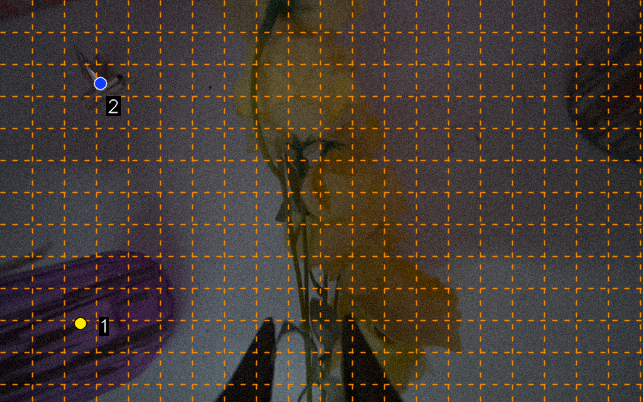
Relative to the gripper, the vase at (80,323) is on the left.
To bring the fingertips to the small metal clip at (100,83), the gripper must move 26 centimetres left, 9 centimetres up and 24 centimetres forward.
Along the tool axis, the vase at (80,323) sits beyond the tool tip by 4 centimetres.
